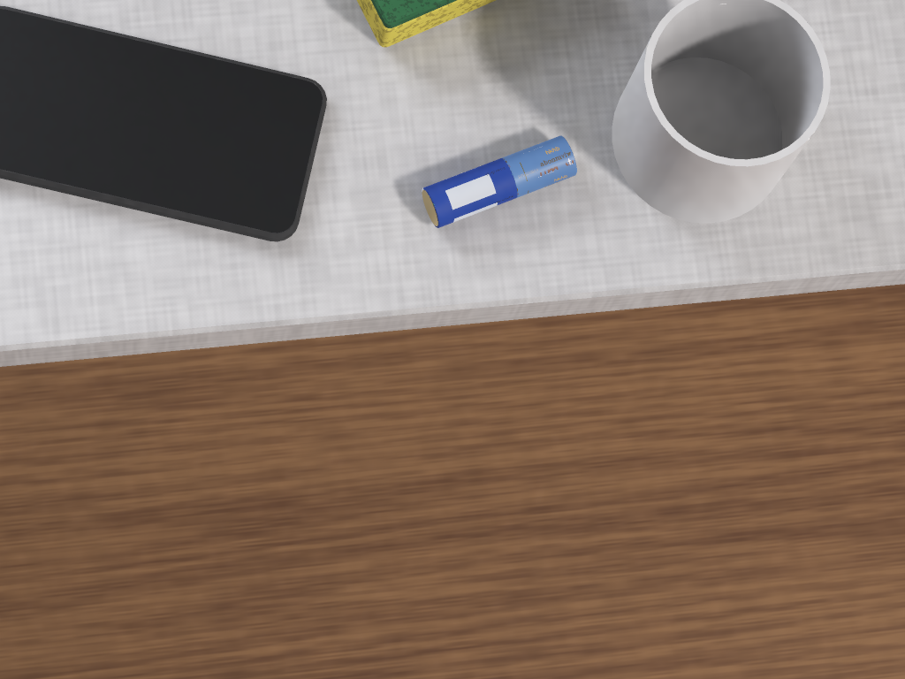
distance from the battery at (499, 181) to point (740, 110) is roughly 12 cm
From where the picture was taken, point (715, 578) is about 214 cm away.
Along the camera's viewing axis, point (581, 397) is 216 cm out.
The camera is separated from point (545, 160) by 122 cm.
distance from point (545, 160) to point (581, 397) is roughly 95 cm
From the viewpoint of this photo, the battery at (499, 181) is 121 cm away.
